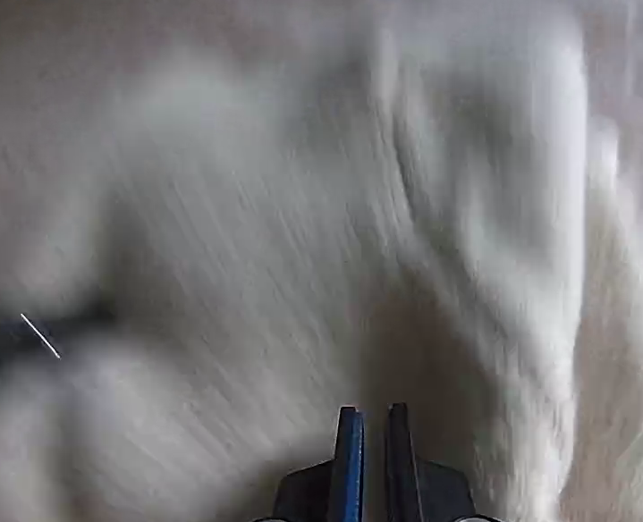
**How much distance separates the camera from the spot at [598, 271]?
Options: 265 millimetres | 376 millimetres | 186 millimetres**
186 millimetres

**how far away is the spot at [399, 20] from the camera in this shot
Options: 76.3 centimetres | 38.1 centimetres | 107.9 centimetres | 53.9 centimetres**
38.1 centimetres

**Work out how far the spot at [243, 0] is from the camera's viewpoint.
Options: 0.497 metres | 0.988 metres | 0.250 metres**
0.497 metres

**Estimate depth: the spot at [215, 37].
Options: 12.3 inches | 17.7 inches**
17.7 inches

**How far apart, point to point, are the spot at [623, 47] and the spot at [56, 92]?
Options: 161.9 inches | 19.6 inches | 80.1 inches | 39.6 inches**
19.6 inches

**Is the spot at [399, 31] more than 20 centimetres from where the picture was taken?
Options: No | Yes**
Yes

